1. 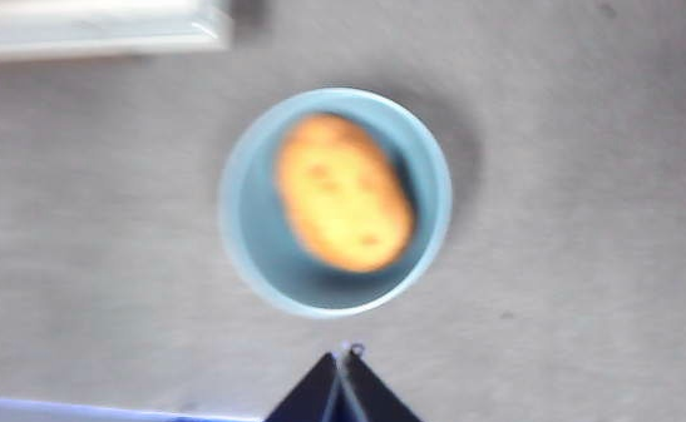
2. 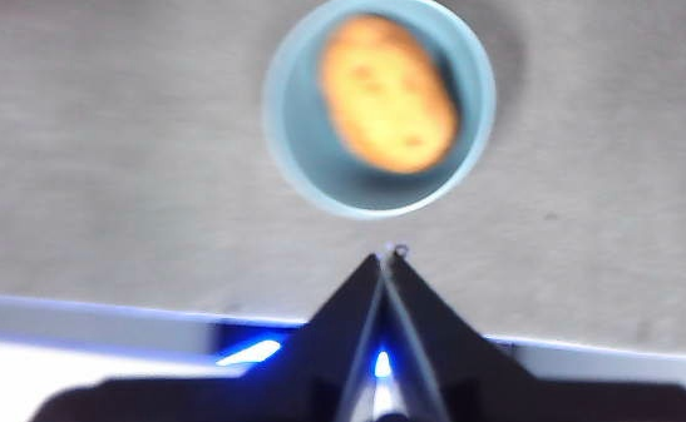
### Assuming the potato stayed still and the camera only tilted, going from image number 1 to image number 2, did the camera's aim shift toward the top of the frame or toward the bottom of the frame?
toward the bottom of the frame

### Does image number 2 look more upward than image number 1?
no

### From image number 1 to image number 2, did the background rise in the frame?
yes

